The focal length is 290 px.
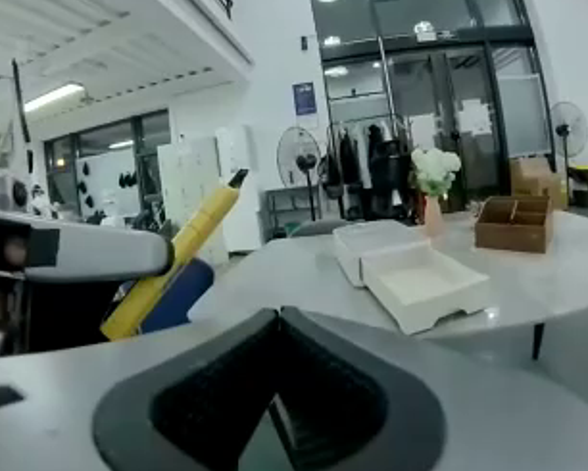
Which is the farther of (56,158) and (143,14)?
(56,158)

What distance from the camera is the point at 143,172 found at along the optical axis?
172.44 inches

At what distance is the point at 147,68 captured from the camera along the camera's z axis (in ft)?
10.486

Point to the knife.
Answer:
[179, 241]

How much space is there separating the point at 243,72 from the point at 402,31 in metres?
2.568

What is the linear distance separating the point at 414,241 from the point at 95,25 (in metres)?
3.151

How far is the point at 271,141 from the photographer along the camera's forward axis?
392.2 cm

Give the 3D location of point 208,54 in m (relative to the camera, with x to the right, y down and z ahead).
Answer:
(-0.942, -1.931, 2.651)

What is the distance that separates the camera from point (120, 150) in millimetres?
4157

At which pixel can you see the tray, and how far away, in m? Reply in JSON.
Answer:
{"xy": [512, 227], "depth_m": 0.685}

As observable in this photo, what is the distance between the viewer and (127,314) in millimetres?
164

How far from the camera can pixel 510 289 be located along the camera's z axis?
54.5 centimetres

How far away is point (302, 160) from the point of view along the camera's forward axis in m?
3.013

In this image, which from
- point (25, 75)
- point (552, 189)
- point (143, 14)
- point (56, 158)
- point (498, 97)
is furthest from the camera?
point (56, 158)

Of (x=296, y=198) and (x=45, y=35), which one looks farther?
(x=296, y=198)

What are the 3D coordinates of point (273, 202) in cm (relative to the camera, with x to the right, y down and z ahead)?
(-28.6, -45.6, 407.9)

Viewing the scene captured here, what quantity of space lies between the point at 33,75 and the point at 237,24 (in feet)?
9.494

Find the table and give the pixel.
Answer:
(552, 256)

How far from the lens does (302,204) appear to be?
3994 mm

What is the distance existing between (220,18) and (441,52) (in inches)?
130.08

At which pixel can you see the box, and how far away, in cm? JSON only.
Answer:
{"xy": [421, 273], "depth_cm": 67.6}
